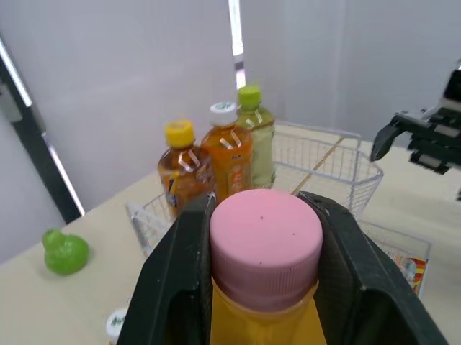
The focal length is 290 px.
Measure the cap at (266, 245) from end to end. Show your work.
Actual size ≈ 3.5 cm
Edges: (266, 190), (266, 311)
Size in the image = 311 - 190 = 121 px
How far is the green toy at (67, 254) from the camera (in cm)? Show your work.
Actual size ≈ 7.6 cm
Edges: (44, 246), (86, 261)
Size in the image = sqrt((86 - 44)^2 + (261 - 246)^2) = 45 px
Distance = focal length * actual size / size in the image = 290 * 7.6 / 45 = 49.0 cm
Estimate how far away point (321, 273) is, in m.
0.075
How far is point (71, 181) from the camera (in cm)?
74.6
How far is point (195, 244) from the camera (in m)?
0.066
